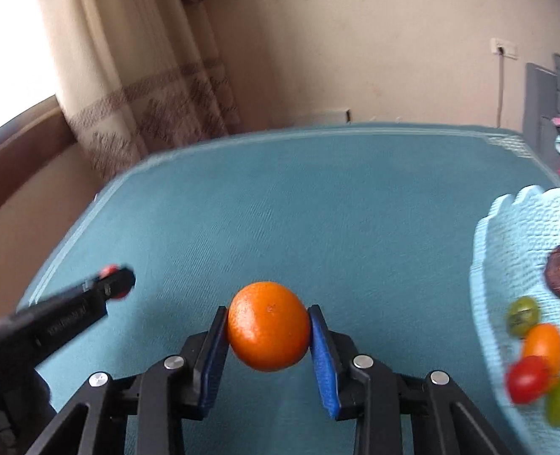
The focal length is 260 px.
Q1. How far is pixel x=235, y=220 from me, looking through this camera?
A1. Approximately 26.0 cm

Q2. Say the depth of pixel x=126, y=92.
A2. Approximately 56.9 cm

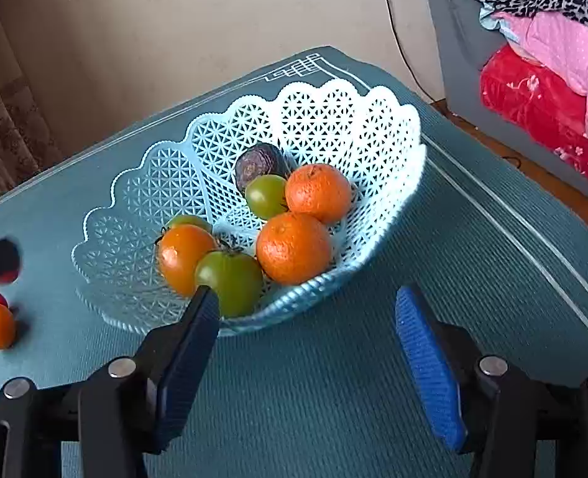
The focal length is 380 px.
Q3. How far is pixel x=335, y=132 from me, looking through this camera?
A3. Approximately 26.2 cm

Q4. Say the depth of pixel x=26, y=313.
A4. Approximately 26.6 cm

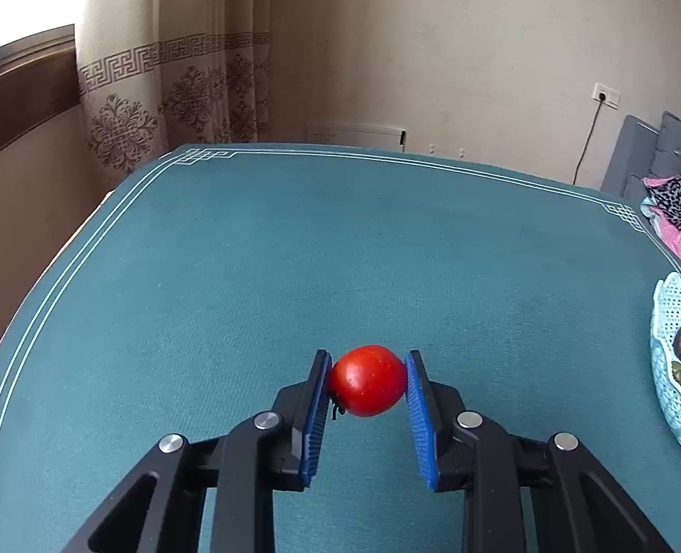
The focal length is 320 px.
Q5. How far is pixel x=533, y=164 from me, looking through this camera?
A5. Approximately 126.6 cm

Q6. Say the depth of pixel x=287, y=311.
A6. Approximately 20.8 cm

